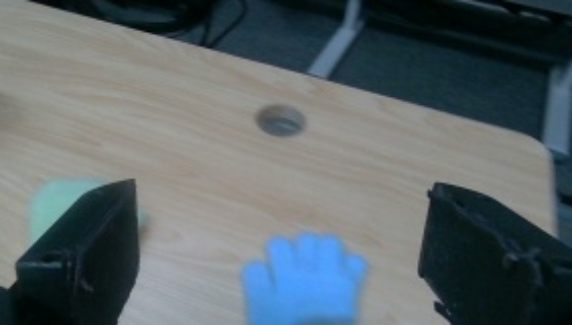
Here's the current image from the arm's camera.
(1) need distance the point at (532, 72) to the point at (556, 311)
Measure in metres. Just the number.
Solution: 1.886
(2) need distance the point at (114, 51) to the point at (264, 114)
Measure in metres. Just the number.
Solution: 0.201
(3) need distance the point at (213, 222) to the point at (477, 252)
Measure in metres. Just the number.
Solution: 0.282
